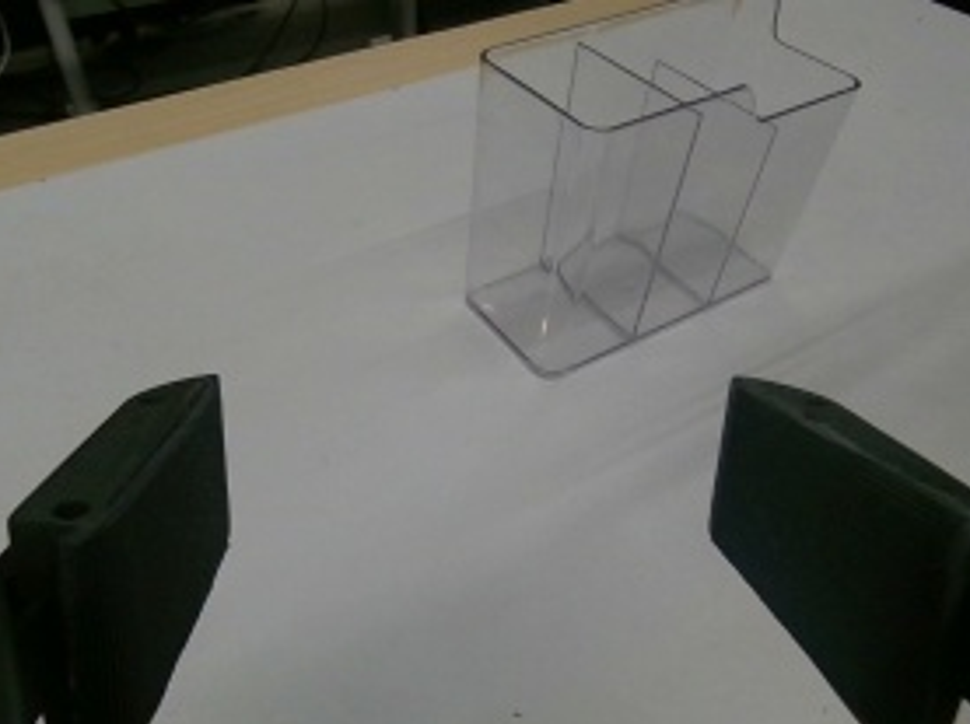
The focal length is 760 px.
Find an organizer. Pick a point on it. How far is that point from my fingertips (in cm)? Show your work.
Where the fingertips would meet: pixel (492, 433), depth ≈ 11.2 cm
Organizer: pixel (646, 194), depth ≈ 24.0 cm
Ahead = object depth − fingertip depth = 24.0 − 11.2 = 12.8 cm
Right of the fingertips ≈ 6.0 cm
Down from the fingertips ≈ -7.4 cm
Straight-line distance = √(ahead² + right² + down²) = √(12.8² + 6.0² + (-7.4)²) = 16.0 cm
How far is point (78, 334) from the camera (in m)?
0.305
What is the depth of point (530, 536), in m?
0.245
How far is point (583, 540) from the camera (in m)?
0.244
